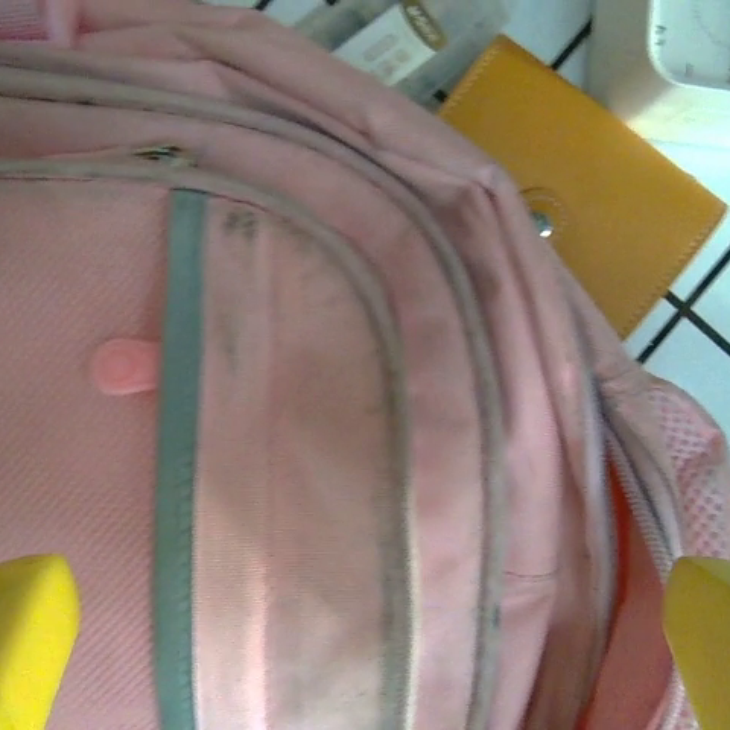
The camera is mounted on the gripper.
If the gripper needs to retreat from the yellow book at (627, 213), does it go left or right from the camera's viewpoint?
Left

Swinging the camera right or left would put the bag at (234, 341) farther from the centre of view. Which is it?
Right

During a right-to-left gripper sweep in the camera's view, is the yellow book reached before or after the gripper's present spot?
Before

